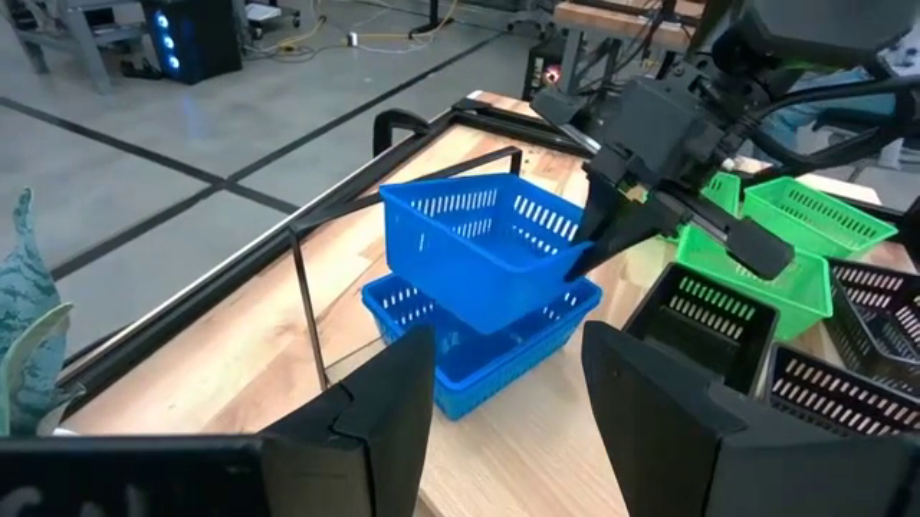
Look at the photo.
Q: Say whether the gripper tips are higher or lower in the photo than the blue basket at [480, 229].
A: lower
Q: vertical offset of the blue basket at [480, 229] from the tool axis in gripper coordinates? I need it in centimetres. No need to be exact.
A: 5 centimetres down
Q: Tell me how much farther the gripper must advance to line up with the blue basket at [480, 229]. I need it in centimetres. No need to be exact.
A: around 28 centimetres
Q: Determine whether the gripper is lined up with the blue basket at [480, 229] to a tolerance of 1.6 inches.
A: no
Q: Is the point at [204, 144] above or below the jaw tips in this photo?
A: above
